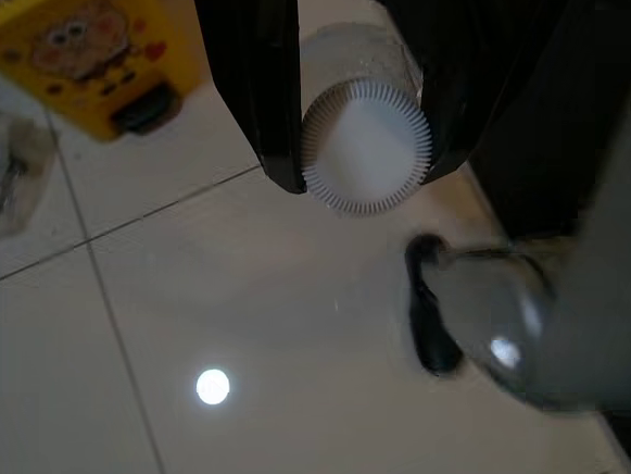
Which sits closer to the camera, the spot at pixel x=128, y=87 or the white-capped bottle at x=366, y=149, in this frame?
The white-capped bottle at x=366, y=149.
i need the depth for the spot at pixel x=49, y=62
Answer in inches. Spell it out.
Eighteen inches.
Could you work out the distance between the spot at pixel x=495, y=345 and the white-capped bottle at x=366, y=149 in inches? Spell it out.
Eight inches.
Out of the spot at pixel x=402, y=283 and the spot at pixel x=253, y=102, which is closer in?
The spot at pixel x=253, y=102.
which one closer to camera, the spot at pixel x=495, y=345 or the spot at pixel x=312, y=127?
The spot at pixel x=312, y=127.
